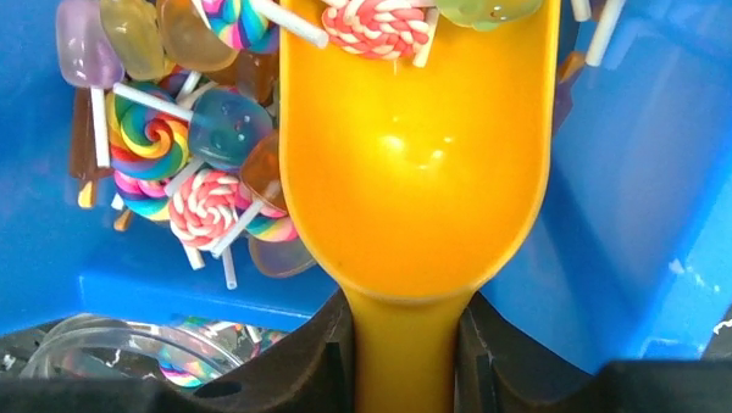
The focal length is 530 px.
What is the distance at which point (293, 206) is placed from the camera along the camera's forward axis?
0.114m

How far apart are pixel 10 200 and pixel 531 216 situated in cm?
12.0

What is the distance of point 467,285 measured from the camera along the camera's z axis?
0.104 metres

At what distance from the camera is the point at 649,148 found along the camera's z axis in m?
0.088

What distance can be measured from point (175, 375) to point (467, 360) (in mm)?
187

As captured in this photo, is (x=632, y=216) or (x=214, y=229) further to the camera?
(x=214, y=229)

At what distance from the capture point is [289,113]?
0.115 m

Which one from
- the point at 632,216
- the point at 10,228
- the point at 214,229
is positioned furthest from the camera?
the point at 214,229

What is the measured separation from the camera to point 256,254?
164mm

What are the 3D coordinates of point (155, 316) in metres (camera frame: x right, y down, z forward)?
(-0.063, 0.033, 0.165)

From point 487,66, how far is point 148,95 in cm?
8.7

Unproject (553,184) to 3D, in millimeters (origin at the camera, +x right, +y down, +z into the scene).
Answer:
(47, -5, 128)

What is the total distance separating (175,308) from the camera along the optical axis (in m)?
0.163

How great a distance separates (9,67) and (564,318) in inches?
5.26

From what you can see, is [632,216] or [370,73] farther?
[370,73]

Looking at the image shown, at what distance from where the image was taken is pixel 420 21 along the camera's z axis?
11.3cm

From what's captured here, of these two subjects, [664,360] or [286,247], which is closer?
[664,360]

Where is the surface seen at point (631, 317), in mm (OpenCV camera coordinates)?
(44, 18, 83)

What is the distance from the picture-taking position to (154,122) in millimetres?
148

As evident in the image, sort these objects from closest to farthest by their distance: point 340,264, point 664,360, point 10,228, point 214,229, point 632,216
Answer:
1. point 664,360
2. point 632,216
3. point 340,264
4. point 10,228
5. point 214,229

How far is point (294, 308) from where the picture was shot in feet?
0.528

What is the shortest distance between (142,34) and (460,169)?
8.1 cm

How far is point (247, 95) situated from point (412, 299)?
7.9 centimetres
